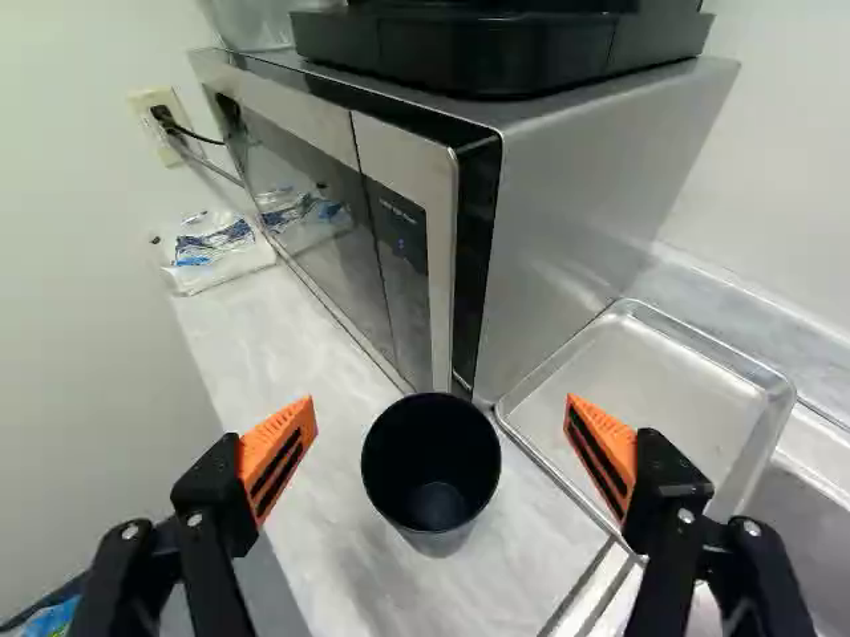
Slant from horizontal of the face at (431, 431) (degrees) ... 86
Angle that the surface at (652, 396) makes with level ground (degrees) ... 5
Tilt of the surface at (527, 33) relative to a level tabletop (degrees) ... 80
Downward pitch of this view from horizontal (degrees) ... 48
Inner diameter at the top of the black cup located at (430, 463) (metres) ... 0.079
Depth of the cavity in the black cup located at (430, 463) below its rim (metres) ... 0.164
